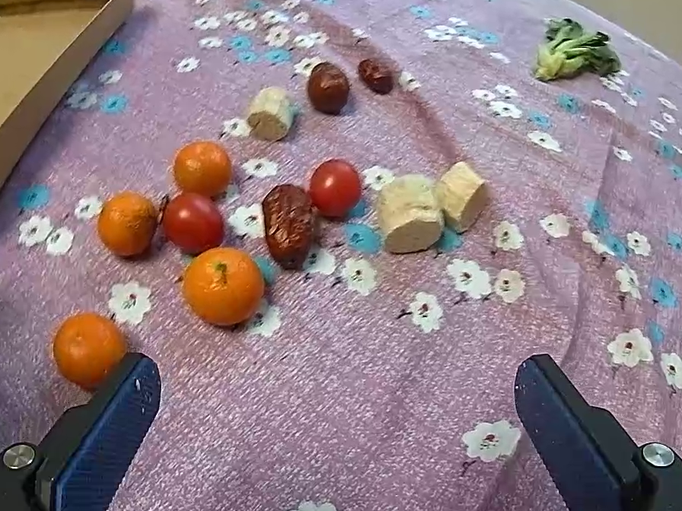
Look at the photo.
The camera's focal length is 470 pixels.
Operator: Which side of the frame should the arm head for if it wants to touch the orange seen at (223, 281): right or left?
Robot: left
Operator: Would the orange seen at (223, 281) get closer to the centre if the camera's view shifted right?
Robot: no
